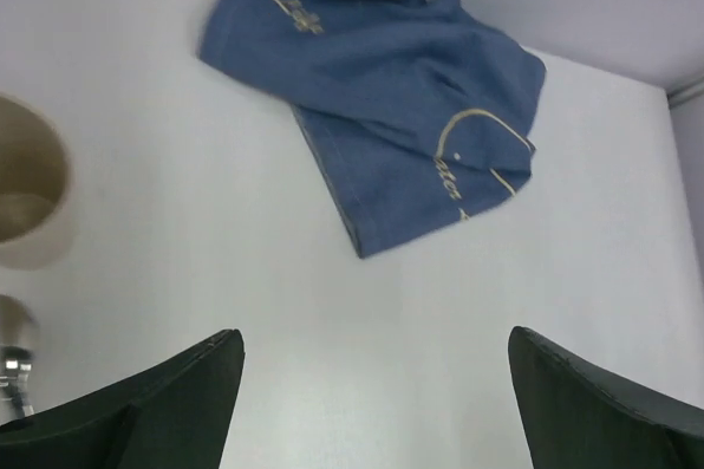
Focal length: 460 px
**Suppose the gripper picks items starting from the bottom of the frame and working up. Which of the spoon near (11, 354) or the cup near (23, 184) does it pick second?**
The cup

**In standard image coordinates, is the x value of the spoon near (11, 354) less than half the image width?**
Yes

